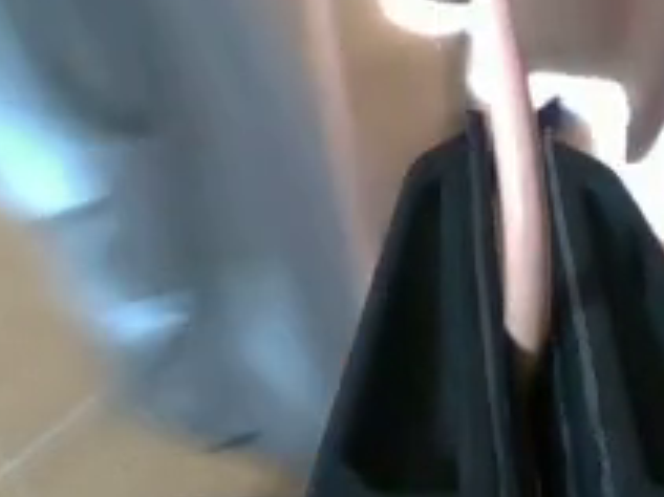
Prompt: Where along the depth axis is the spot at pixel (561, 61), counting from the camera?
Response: Its depth is about 1123 millimeters.

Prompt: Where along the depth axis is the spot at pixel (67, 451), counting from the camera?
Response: Its depth is about 1156 millimeters.

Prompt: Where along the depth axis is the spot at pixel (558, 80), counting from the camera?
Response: Its depth is about 1161 millimeters.

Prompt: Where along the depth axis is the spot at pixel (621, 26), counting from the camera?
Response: Its depth is about 998 millimeters.

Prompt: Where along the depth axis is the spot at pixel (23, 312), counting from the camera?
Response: Its depth is about 1240 millimeters.

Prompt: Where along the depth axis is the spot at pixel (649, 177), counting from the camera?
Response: Its depth is about 1180 millimeters.

